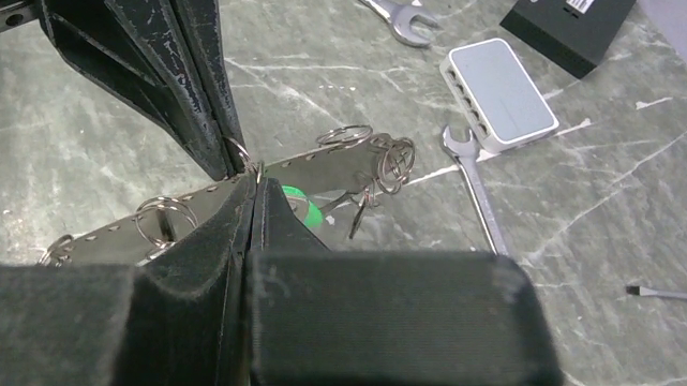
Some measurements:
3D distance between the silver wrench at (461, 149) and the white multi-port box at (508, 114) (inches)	2.2
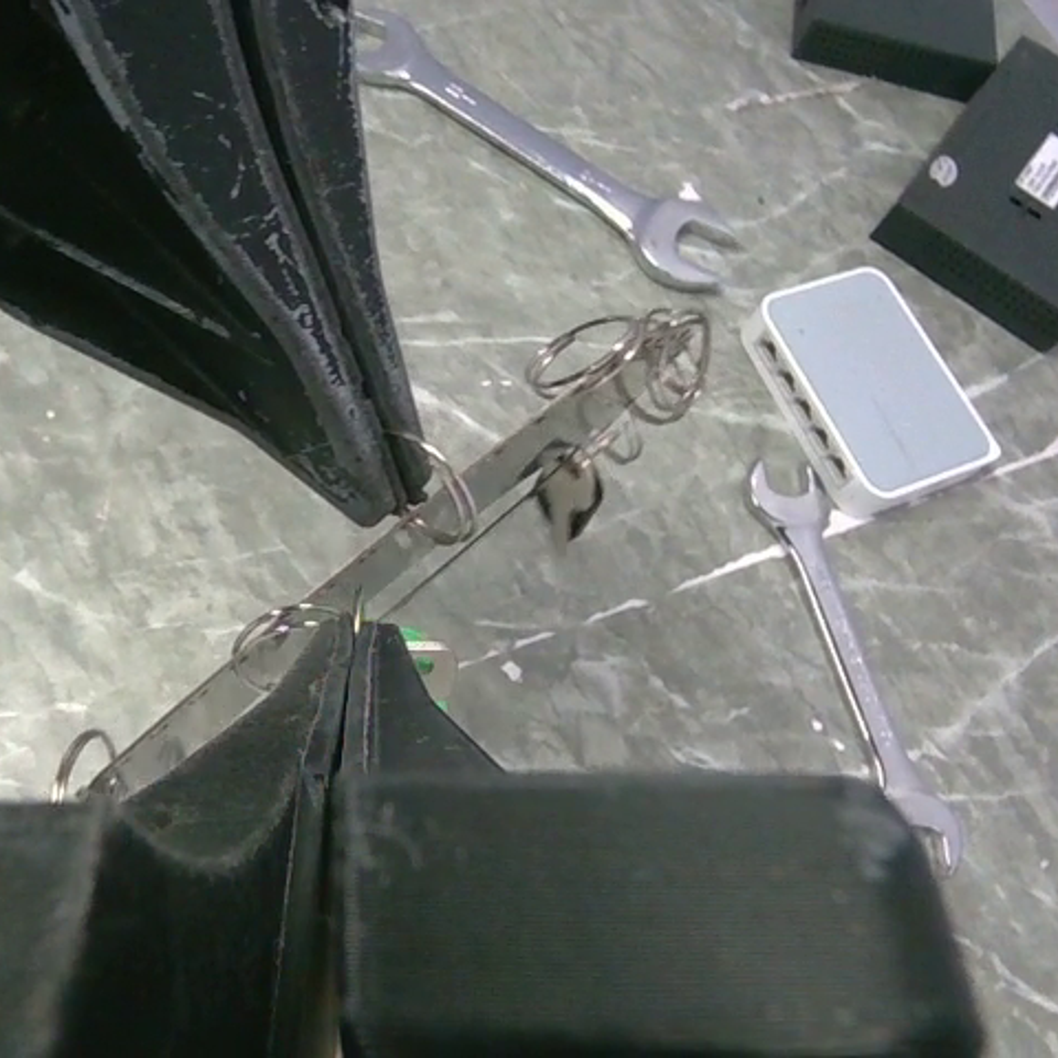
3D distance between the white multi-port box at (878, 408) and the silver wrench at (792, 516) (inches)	2.4
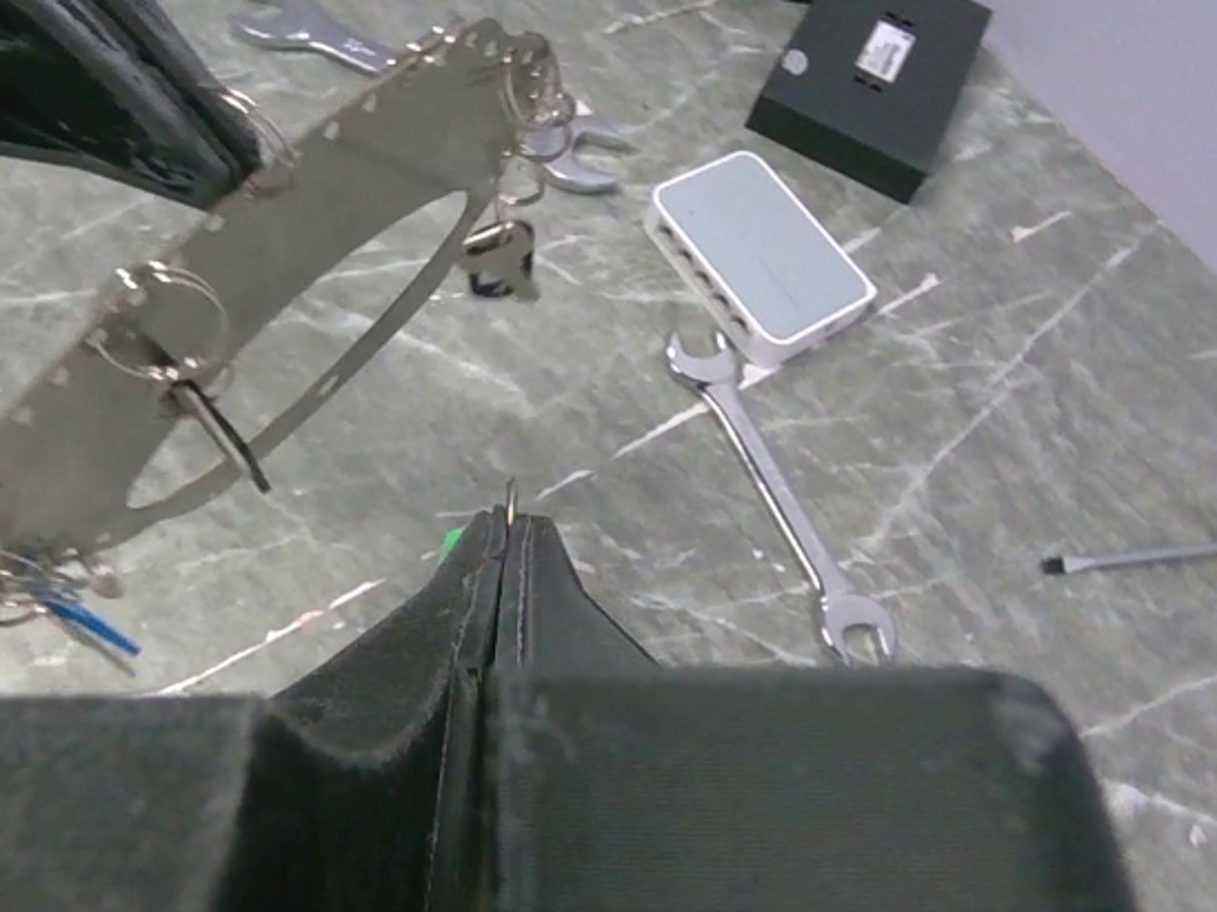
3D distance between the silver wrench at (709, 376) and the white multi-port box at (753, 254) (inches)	2.6
